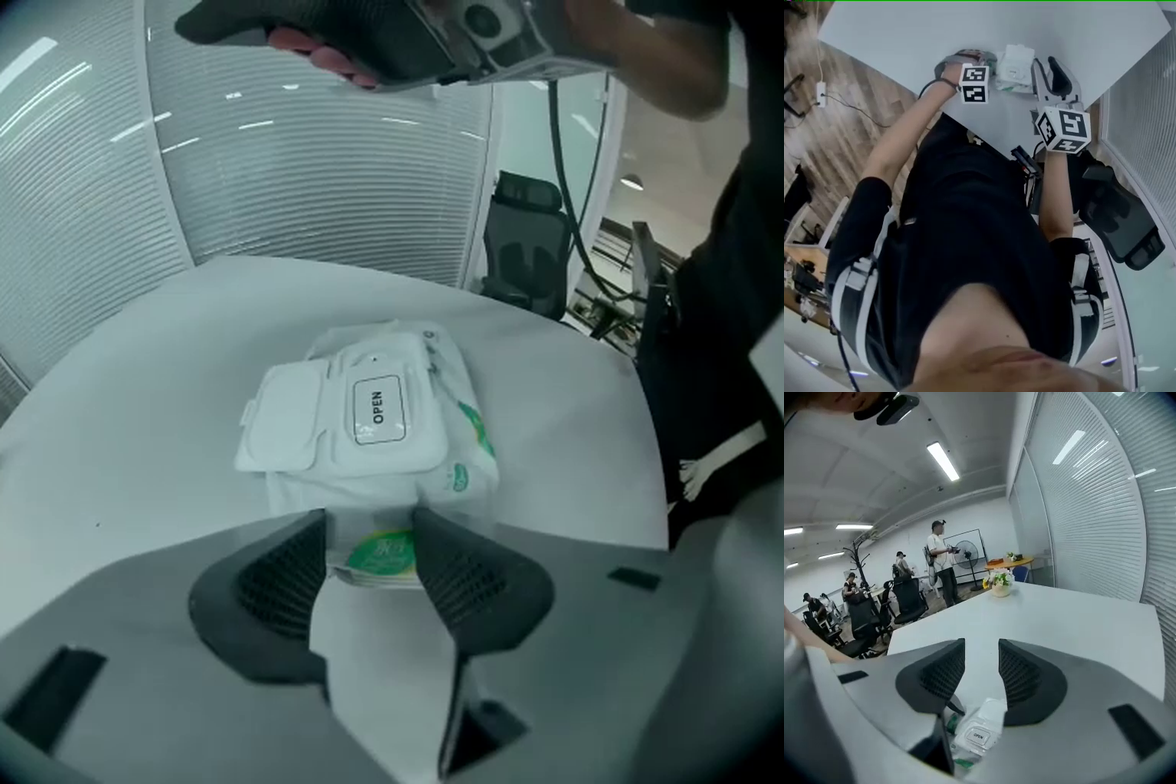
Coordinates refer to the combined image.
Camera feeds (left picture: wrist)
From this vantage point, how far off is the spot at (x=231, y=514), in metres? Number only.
0.120
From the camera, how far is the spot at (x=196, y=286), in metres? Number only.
0.385
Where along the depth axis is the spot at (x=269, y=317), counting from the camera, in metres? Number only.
0.279
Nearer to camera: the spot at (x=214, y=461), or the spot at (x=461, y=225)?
spot at (x=214, y=461)
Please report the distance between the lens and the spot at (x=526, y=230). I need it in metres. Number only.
0.840
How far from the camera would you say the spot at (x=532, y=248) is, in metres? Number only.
0.862
